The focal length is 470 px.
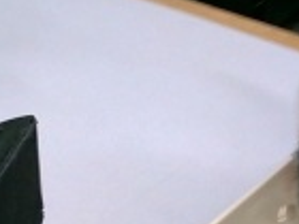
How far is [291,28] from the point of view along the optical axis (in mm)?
2086

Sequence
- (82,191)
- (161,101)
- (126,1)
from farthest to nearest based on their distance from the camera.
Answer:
(126,1)
(161,101)
(82,191)

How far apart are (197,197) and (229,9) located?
1.576 m

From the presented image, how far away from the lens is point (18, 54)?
52.8 centimetres

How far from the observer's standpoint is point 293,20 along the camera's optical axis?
2.071 m

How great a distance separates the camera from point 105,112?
0.430 meters

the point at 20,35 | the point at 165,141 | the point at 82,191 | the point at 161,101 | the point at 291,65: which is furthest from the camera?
the point at 20,35

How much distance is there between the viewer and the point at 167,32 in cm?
56.8

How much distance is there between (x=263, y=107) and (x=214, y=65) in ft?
0.290

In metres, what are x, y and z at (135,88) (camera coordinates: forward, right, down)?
(0.464, -0.014, -0.023)

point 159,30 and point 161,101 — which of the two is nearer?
point 161,101

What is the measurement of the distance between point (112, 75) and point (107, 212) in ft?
0.616

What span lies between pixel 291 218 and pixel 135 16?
0.377m

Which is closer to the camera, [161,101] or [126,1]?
[161,101]

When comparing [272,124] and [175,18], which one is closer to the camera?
[272,124]

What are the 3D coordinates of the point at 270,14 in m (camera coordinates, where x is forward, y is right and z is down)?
(1.807, 0.467, -0.382)

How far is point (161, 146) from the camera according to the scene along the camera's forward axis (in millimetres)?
391

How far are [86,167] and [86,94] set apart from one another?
0.349ft

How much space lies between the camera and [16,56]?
0.522 m

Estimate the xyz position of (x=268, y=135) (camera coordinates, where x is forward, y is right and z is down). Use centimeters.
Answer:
(40.2, 10.2, 2.0)

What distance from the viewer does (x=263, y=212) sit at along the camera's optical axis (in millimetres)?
287

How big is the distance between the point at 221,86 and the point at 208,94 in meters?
0.021

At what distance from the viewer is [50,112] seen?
0.432m
